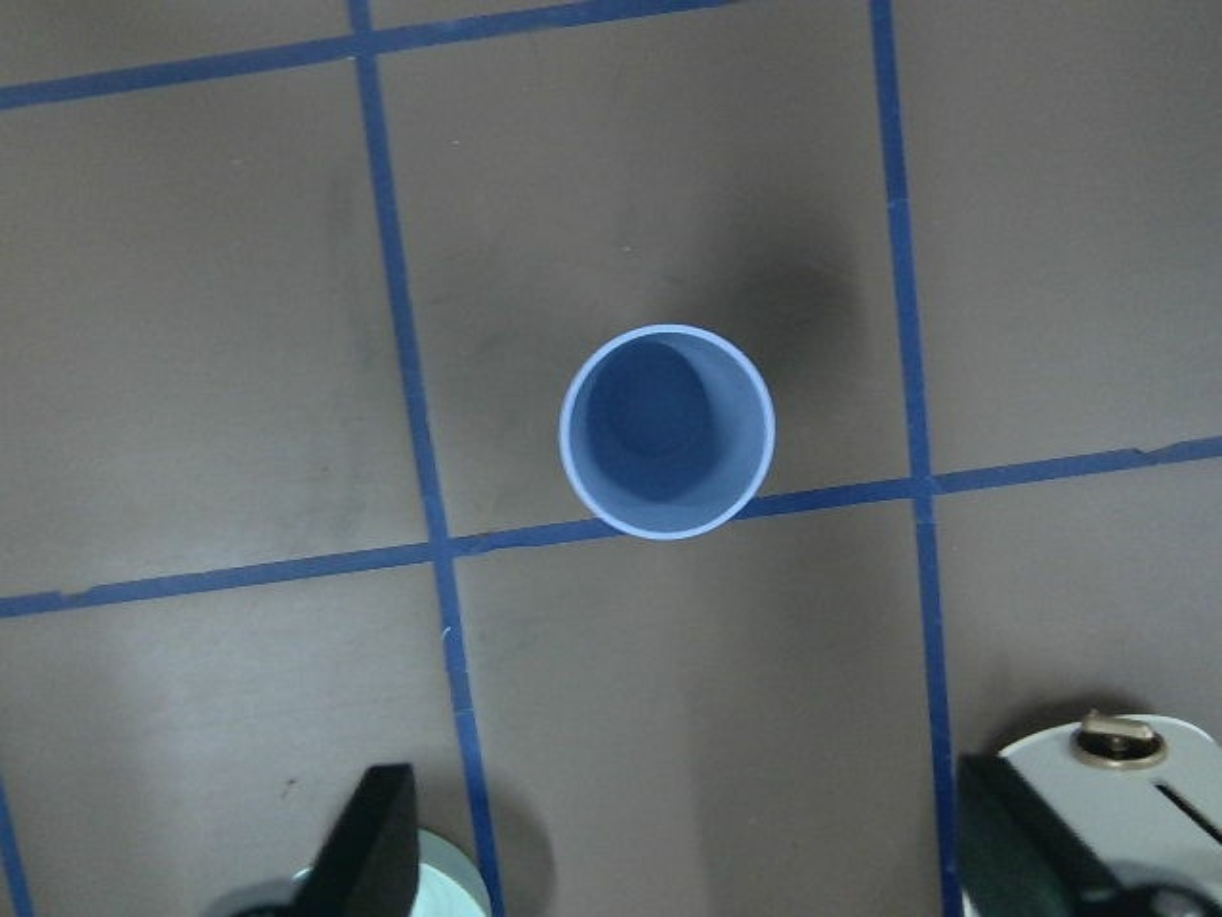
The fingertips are 27.9 centimetres off the table.
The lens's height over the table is 43.0 centimetres.
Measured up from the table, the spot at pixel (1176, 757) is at 3.4 centimetres.
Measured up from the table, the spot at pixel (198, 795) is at 0.0 centimetres.
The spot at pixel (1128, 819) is 7.1 centimetres above the table.
